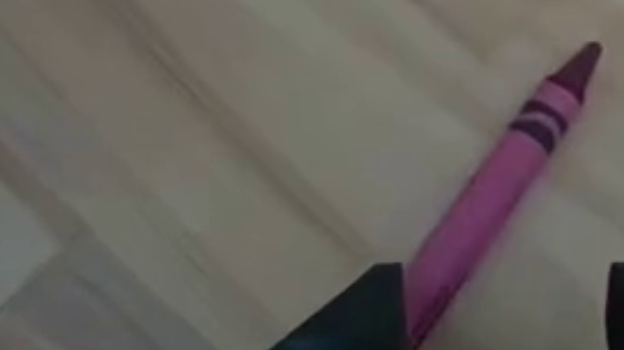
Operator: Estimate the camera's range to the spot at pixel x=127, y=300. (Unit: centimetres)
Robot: 12.3 cm.
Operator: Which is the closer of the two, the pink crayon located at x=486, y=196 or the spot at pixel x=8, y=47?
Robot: The pink crayon located at x=486, y=196.
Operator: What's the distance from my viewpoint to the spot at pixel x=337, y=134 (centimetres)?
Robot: 12.7 cm.
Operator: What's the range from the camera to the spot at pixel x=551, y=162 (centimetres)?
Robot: 12.1 cm.
